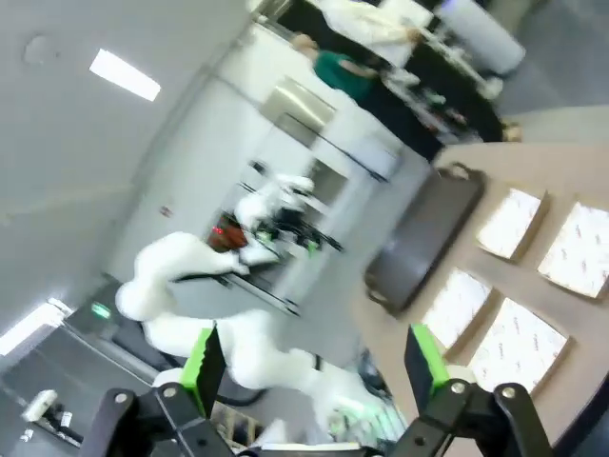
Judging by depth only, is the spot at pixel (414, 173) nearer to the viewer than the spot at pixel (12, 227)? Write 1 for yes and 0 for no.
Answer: 0
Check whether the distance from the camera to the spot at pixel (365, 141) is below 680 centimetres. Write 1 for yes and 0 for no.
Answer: 1
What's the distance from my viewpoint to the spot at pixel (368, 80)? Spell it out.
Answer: two hundred forty-eight centimetres
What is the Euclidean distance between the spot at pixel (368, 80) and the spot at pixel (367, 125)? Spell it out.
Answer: one hundred seventy-seven centimetres
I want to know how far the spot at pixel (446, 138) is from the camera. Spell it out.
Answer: two hundred eighty-seven centimetres
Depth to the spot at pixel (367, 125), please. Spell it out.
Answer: four hundred twenty-one centimetres
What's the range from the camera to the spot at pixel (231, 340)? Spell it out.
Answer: eighty-three centimetres
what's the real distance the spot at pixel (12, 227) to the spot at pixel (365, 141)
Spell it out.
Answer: three hundred eighty-nine centimetres
